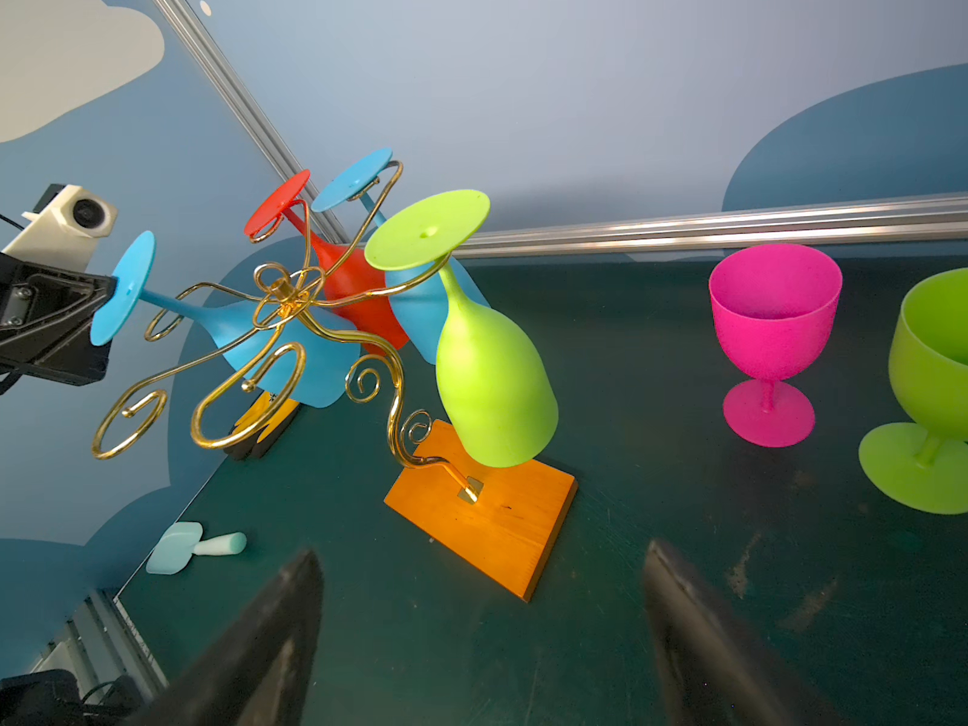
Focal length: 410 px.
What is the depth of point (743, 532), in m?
0.35
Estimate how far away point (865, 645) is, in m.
0.28
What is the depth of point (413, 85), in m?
0.60
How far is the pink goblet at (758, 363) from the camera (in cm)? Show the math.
Physical size ≈ 18.2 cm
Opposite edges: (744, 438), (783, 244)
Size in pixels = √((783 - 744)² + (438 - 244)²) = 198 px
Depth = focal length × physical size / size in pixels = 410 × 18.2 / 198 = 37.7 cm
